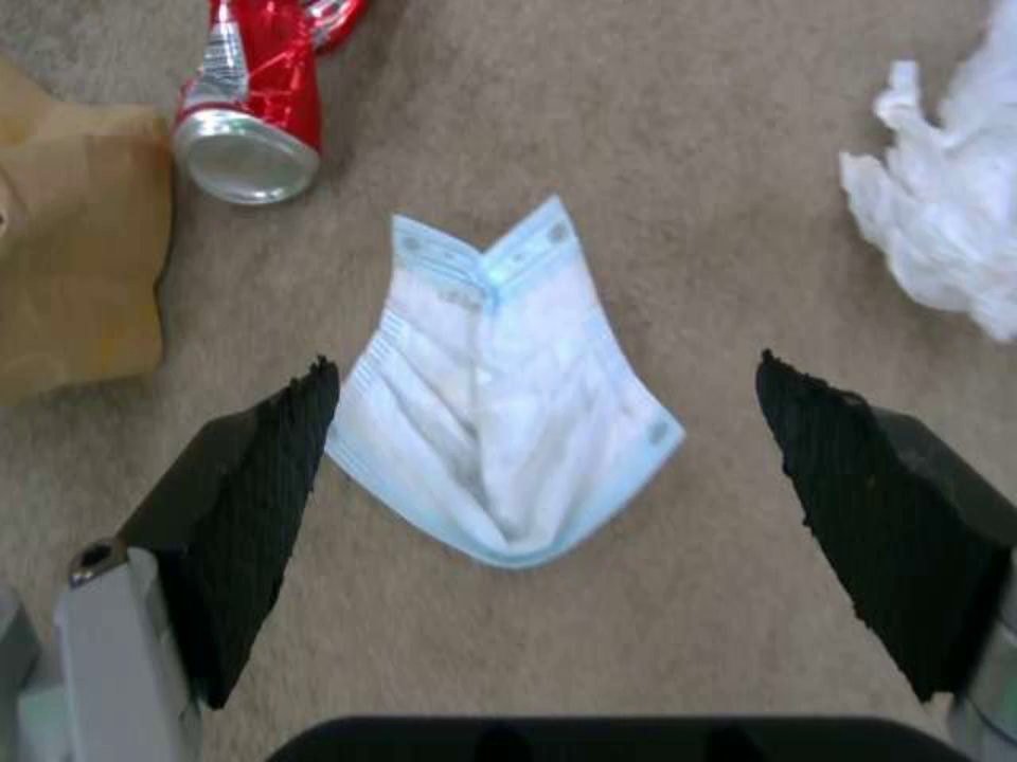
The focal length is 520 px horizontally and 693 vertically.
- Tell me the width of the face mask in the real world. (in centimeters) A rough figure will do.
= 11
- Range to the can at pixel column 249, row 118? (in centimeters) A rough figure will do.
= 19
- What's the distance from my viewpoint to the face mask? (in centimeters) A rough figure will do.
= 19
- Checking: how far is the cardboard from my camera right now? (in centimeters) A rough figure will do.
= 19
